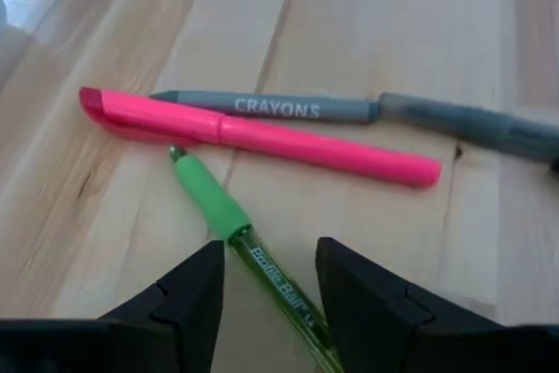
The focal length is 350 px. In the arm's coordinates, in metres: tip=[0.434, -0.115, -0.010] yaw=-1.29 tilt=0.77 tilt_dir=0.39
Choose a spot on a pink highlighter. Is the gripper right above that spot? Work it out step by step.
Pink highlighter: at (271, 137)
Where the gripper would land: (273, 257)
Error right in the image ≈ 0.002 m
Error up in the image ≈ 0.038 m
Image right, in the arm's axes = (cos(yaw), sin(yaw)) = (cos(-1.29), sin(-1.29)) = (0.277, -0.961)
Image up, in the arm's axes = (-sin(yaw), cos(yaw)) = (0.961, 0.277)
Move = error right × image right + error up × image up = 0.002 × (0.277, -0.961) + 0.038 × (0.961, 0.277) = (0.037, 0.009) m
Target = tip + move = (0.434, -0.115) + (0.037, 0.009) = (0.471, -0.106) m
Distance to move = √(0.037² + 0.009²) = 0.038 m
Lined up (within 0.02 m)? 0.038 ≥ 0.02, so no
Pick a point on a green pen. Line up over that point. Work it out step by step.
Green pen: at (218, 209)
Where the gripper would land: (273, 257)
Error right in the image ≈ -0.016 m
Error up in the image ≈ 0.014 m
Image right, in the arm's axes = (cos(yaw), sin(yaw)) = (cos(-1.29), sin(-1.29)) = (0.277, -0.961)
Image up, in the arm's axes = (-sin(yaw), cos(yaw)) = (0.961, 0.277)
Move = error right × image right + error up × image up = -0.016 × (0.277, -0.961) + 0.014 × (0.961, 0.277) = (0.009, 0.019) m
Target = tip + move = (0.434, -0.115) + (0.009, 0.019) = (0.443, -0.096) m
Distance to move = √(0.009² + 0.019²) = 0.021 m
Lined up before moving (within 0.02 m)? 0.021 ≥ 0.02, so no
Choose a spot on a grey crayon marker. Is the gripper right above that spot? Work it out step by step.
Grey crayon marker: at (282, 107)
Where the gripper would land: (273, 257)
Error right in the image ≈ 0.005 m
Error up in the image ≈ 0.051 m
Image right, in the arm's axes = (cos(yaw), sin(yaw)) = (cos(-1.29), sin(-1.29)) = (0.277, -0.961)
Image up, in the arm's axes = (-sin(yaw), cos(yaw)) = (0.961, 0.277)
Move = error right × image right + error up × image up = 0.005 × (0.277, -0.961) + 0.051 × (0.961, 0.277) = (0.050, 0.009) m
Target = tip + move = (0.434, -0.115) + (0.050, 0.009) = (0.484, -0.106) m
Distance to move = √(0.050² + 0.009²) = 0.051 m
Lined up (within 0.02 m)? 0.051 ≥ 0.02, so no
